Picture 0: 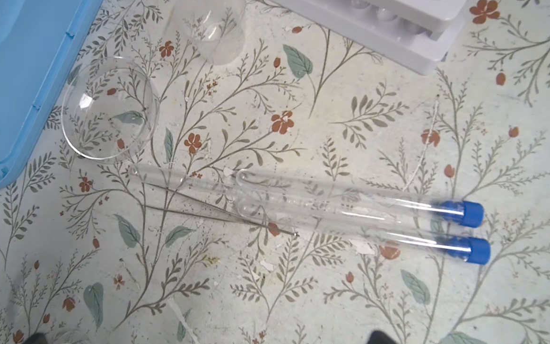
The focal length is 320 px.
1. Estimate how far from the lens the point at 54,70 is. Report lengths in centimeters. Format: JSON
{"result_cm": 27.9}
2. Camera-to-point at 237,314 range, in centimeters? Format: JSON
{"result_cm": 23.9}
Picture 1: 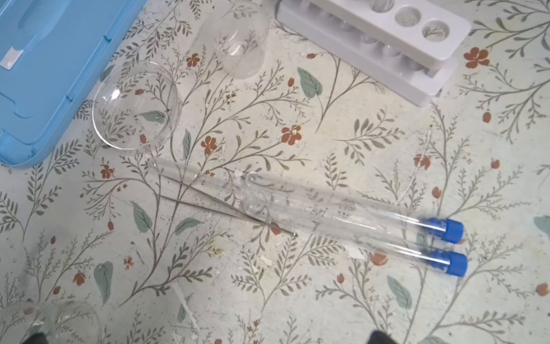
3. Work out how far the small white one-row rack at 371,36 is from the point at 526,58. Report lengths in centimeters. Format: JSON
{"result_cm": 12.9}
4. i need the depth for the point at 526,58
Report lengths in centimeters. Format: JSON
{"result_cm": 31.0}
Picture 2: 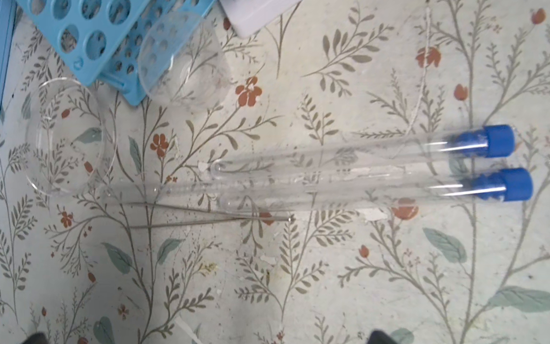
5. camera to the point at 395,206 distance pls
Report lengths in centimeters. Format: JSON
{"result_cm": 20.0}
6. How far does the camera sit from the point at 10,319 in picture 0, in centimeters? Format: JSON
{"result_cm": 24.0}
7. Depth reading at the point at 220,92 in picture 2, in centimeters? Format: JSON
{"result_cm": 22.2}
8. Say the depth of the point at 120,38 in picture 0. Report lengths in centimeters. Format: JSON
{"result_cm": 28.5}
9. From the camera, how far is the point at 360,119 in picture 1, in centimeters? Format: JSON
{"result_cm": 29.9}
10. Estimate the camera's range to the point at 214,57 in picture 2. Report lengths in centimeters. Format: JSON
{"result_cm": 22.3}
